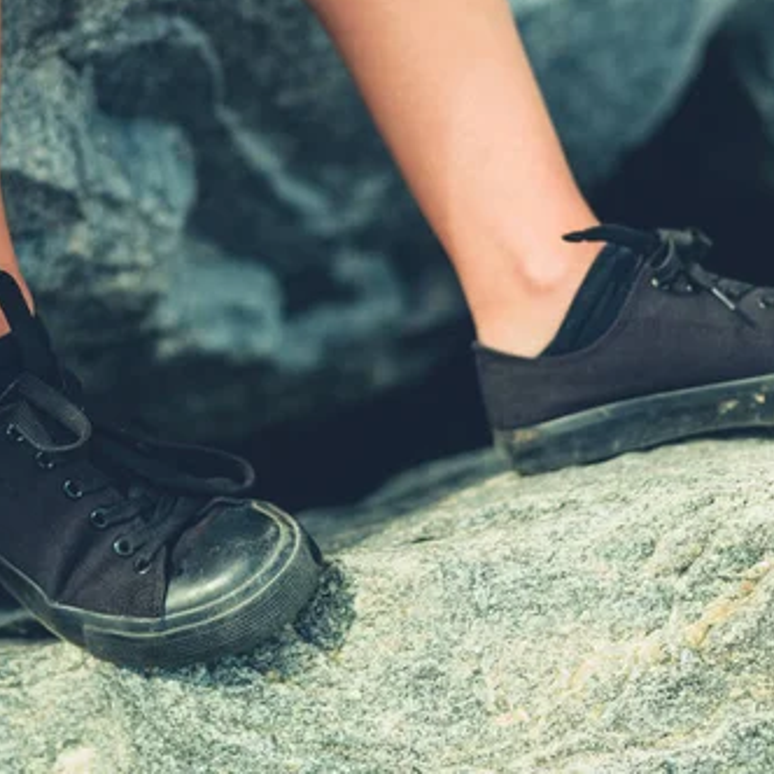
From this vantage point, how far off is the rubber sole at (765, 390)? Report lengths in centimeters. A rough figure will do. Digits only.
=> 101
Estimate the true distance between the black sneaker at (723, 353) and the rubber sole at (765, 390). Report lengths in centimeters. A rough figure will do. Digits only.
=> 3
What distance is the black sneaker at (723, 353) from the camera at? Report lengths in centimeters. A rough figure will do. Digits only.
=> 101
